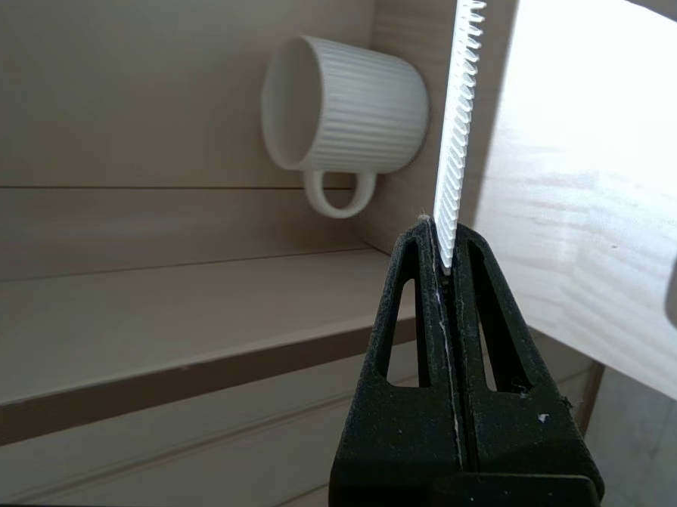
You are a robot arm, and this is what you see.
> At which pixel can you see the white ribbed mug, and how far away, in centimetres? Answer in JSON.
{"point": [343, 119], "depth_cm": 33.1}
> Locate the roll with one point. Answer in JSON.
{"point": null}
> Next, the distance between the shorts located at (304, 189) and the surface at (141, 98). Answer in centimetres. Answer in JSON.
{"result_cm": null}
> In three-dimensional space, how far apart are the surface at (13, 75) and the surface at (600, 266)? Answer in centimetres. Answer in JSON.
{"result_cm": 36.8}
